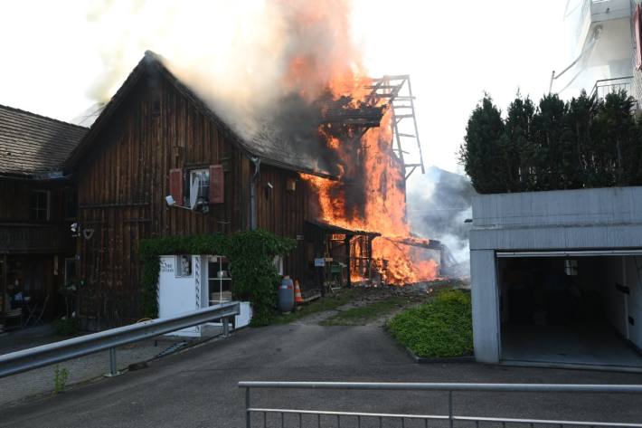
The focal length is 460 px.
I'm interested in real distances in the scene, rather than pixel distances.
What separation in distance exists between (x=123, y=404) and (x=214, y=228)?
8.44m

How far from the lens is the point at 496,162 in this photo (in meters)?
9.70

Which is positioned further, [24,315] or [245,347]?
[24,315]

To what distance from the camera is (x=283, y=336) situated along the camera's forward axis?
1176cm

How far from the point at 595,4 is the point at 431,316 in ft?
42.9

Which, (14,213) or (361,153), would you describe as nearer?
(14,213)

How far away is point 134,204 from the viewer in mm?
16734

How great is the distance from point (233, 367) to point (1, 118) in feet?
58.9

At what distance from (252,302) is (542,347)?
25.8ft

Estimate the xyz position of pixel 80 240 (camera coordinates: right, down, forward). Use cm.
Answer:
(-940, 102, 1791)

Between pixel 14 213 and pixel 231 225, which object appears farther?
pixel 14 213

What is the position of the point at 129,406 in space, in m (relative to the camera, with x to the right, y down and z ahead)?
(-2.87, 2.89, 6.89)

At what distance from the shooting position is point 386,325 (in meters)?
12.1

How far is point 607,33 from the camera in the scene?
17.0m

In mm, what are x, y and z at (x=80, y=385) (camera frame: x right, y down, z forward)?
(-4434, 3156, 8477)

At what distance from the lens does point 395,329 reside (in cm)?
1113

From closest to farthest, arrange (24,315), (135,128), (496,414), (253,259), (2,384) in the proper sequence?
(496,414)
(2,384)
(253,259)
(135,128)
(24,315)

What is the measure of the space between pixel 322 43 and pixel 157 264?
1334cm

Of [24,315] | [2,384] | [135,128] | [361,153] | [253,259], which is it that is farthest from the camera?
[361,153]

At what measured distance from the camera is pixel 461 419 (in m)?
4.17

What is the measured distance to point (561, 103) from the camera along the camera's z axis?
9.44 m

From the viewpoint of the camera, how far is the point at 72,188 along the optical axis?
21156 millimetres

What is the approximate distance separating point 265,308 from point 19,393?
631cm
